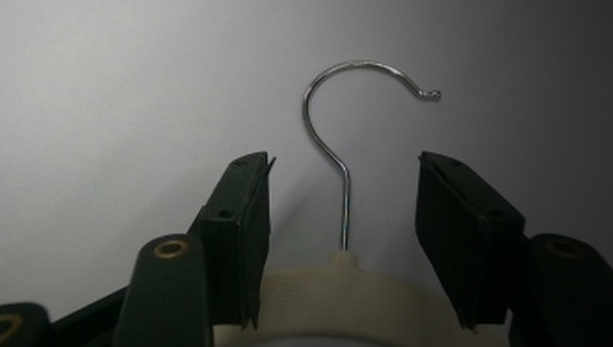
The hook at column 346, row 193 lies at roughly 13 cm from the camera.
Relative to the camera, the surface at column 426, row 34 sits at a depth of 16 cm.
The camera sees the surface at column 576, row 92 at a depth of 15 cm.
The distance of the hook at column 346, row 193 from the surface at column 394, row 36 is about 7 cm.
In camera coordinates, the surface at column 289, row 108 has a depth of 14 cm.
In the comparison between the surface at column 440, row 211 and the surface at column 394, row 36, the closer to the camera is the surface at column 440, row 211.
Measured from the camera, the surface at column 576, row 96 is 15 cm away.
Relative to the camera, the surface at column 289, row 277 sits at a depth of 12 cm.
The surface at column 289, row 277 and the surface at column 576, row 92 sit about 13 cm from each other.
